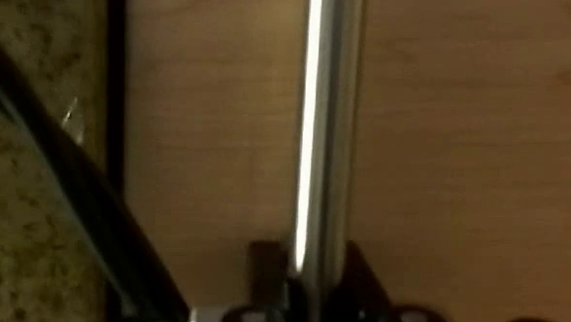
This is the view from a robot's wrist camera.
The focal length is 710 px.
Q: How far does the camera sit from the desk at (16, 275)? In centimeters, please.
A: About 15.7 centimeters
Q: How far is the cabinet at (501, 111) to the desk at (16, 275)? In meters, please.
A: About 0.128 meters
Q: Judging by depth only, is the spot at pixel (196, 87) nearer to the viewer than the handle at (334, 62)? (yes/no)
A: No
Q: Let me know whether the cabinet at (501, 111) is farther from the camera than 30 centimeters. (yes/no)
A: No
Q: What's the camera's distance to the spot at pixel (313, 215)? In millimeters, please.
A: About 154 millimeters
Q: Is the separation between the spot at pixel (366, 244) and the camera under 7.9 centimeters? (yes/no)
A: No
